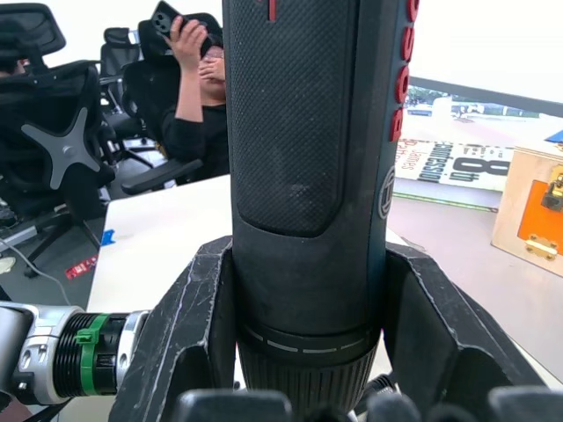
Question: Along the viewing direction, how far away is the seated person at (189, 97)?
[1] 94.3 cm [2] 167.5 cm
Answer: [1] 94.3 cm

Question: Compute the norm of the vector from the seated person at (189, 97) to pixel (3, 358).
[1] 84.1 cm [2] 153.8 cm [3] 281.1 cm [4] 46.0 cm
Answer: [1] 84.1 cm

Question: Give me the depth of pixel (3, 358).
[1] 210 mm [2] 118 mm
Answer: [1] 210 mm

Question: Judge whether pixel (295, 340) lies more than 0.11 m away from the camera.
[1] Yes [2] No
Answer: [2] No

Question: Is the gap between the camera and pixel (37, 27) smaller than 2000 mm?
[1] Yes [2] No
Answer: [1] Yes

